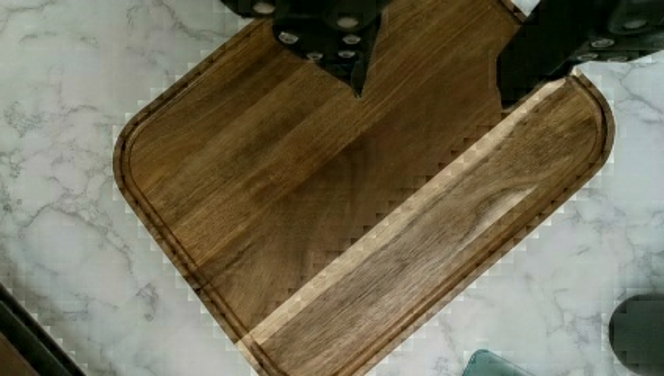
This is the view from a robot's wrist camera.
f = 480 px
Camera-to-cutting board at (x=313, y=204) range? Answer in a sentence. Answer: The range from the camera to the cutting board at (x=313, y=204) is 43.4cm.
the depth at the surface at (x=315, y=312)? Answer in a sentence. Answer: Seen from the camera, the surface at (x=315, y=312) lies at a depth of 41.8cm.
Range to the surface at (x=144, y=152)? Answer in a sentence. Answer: Along the camera's viewing axis, the surface at (x=144, y=152) is 44.8cm out.
